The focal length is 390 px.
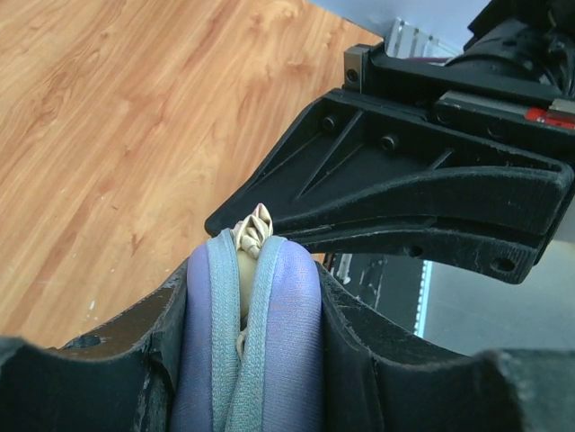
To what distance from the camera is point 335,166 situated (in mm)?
160

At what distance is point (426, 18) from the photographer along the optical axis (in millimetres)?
714

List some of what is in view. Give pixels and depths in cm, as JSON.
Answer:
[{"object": "case", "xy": [293, 360], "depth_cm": 8.6}]

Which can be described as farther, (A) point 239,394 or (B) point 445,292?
(B) point 445,292

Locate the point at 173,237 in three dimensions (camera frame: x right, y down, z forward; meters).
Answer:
(-0.124, 0.023, 0.416)

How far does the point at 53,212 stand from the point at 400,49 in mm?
609

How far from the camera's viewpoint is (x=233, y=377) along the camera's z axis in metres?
0.084

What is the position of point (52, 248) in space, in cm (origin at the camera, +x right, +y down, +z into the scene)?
(-23.5, 3.3, 36.9)

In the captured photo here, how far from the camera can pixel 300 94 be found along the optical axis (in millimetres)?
565

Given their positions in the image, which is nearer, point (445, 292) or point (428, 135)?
point (428, 135)

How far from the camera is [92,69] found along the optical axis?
46.7 centimetres

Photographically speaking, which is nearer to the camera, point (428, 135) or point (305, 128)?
point (428, 135)

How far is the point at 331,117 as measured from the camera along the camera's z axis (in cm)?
17.0

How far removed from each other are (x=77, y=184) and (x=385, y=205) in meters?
0.371

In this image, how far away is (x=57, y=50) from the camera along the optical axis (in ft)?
1.513

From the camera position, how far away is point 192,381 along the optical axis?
0.283ft

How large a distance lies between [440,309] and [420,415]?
48.4 cm

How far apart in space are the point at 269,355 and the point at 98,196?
38.3cm
